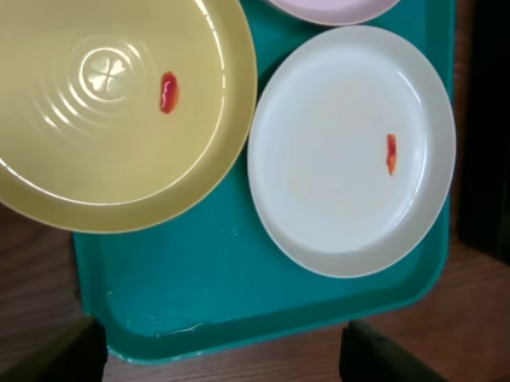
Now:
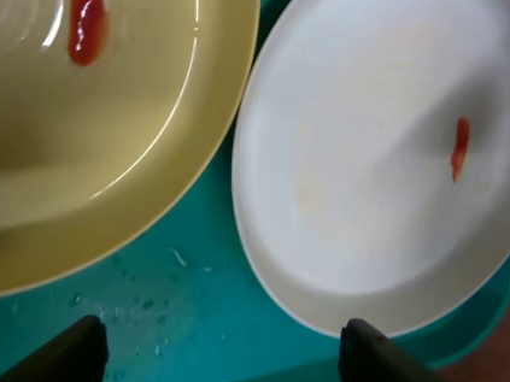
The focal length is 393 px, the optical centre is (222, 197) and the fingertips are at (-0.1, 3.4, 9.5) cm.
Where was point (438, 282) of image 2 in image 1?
[389, 243]
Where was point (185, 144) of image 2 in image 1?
[220, 154]
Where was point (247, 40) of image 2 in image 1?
[251, 96]
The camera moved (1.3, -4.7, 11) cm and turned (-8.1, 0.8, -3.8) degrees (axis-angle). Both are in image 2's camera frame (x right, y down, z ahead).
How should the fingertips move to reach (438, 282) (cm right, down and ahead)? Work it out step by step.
Match in image 1: (389, 243)
Lens distortion: small
Corrected for the turn = (389, 243) rotated by (8.1, -0.8, 3.8) degrees = (380, 198)
Disparity in y = 198 - 282 = -84 px
Pixels from centre = 198 - 197 = 1 px
Depth = (focal length · move down - pixels from centre · move ahead) / disparity = (393 · (-4.7) - 1 · 11) / (-84) = (-1847.1 - 11) / (-84) = -1858.1 / (-84) = 22.1 cm
Right of the camera = (x - centre x) · depth / focal length = (438 - 222) · 22.1 / 393 = 12.1 cm
Down from the camera = (y - centre y) · depth / focal length = (282 - 197) · 22.1 / 393 = 4.8 cm
From the fingertips = (right, down, depth) - fingertips = (12.1, 4.8, 22.1) - (-0.1, 3.4, 9.5) = (12.2, 1.4, 12.6) cm
Between the fingers? no
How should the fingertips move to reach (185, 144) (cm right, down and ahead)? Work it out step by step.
Match in image 1: (220, 154)
Lens distortion: small
Corrected for the turn = (220, 154) rotated by (8.1, -0.8, 3.8) degrees = (219, 96)
Disparity in y = 96 - 144 = -48 px
Pixels from centre = 96 - 197 = -101 px
Depth = (focal length · move down - pixels from centre · move ahead) / disparity = (393 · (-4.7) - (-101) · 11) / (-48) = (-1847.1 - (-1111)) / (-48) = -736.1 / (-48) = 15.3 cm
Right of the camera = (x - centre x) · depth / focal length = (185 - 222) · 15.3 / 393 = -1.4 cm
Down from the camera = (y - centre y) · depth / focal length = (144 - 197) · 15.3 / 393 = -2.1 cm
From the fingertips = (right, down, depth) - fingertips = (-1.4, -2.1, 15.3) - (-0.1, 3.4, 9.5) = (-1.3, -5.5, 5.8) cm
Between the fingers? no
